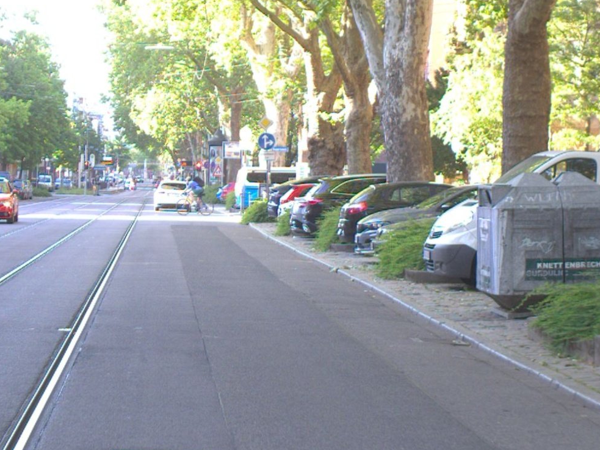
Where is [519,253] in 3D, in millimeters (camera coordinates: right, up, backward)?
(2439, -309, -23498)

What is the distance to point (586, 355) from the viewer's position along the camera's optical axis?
18634mm

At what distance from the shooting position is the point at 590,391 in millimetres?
15985

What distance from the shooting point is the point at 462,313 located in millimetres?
24261

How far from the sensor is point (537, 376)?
17322 millimetres

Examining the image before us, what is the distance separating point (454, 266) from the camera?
28.9 metres

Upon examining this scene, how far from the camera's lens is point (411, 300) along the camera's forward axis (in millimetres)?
27511

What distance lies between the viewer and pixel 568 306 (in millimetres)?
19884

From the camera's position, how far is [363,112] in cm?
7159

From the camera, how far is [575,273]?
23543mm

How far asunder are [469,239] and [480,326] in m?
6.57

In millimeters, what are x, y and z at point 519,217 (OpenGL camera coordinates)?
(2448, 85, -23523)

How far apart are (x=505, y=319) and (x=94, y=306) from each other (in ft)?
14.9

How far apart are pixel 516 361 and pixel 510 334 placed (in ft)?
8.33

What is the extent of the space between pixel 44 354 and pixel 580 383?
439cm

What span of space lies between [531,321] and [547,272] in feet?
2.31

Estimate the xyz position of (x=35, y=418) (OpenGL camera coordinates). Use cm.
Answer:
(-163, -118, -1284)
